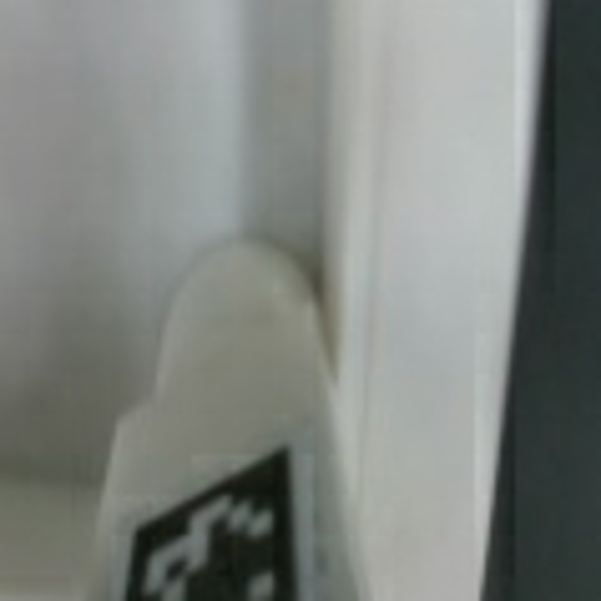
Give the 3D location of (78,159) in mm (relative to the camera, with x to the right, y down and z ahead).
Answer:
(-39, -14, 138)

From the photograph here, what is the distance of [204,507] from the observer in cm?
9.5

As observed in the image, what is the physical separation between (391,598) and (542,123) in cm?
5.5

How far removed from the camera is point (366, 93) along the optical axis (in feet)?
0.375

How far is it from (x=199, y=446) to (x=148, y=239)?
0.044 m

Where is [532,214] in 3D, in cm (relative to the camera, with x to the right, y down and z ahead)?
(4.2, -0.9, 14.9)

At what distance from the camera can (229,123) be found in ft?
0.457

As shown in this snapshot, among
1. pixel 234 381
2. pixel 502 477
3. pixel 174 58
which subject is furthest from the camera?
pixel 502 477

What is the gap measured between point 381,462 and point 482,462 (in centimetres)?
1.6

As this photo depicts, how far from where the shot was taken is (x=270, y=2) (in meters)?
0.136

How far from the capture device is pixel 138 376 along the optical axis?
146 mm

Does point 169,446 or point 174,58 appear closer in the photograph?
point 169,446

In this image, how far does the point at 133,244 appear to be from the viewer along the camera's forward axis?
5.57 inches

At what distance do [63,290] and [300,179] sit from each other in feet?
0.145

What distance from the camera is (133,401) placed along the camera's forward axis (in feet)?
0.482

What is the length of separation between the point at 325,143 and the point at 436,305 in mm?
30

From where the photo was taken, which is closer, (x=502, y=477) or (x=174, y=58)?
(x=174, y=58)

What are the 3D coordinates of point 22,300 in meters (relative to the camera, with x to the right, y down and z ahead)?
(-0.050, 0.000, 0.142)

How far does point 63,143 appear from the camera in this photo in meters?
0.137

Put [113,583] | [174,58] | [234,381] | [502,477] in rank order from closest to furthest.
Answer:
[113,583] < [234,381] < [174,58] < [502,477]

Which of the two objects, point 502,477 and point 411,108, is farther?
point 502,477

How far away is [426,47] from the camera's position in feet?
0.374
